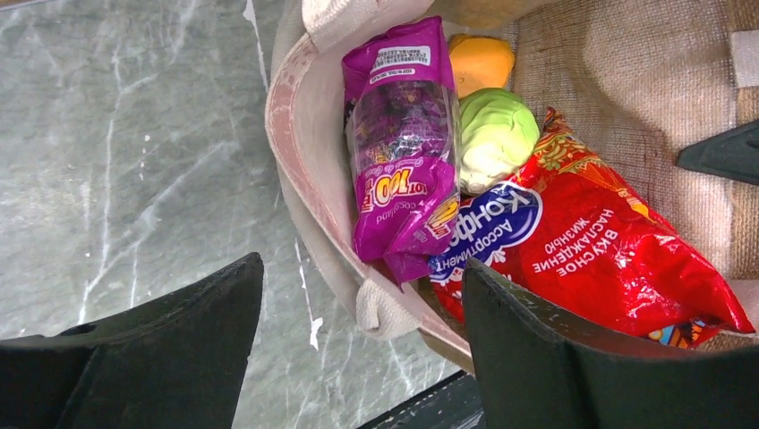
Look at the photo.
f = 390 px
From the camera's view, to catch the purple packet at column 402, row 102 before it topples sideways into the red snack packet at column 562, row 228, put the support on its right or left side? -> Right.
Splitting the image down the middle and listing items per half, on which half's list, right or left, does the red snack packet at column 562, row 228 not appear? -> Left.
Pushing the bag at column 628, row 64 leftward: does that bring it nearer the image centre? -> Yes.
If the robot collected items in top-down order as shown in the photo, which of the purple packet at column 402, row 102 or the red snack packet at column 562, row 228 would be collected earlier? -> The purple packet.
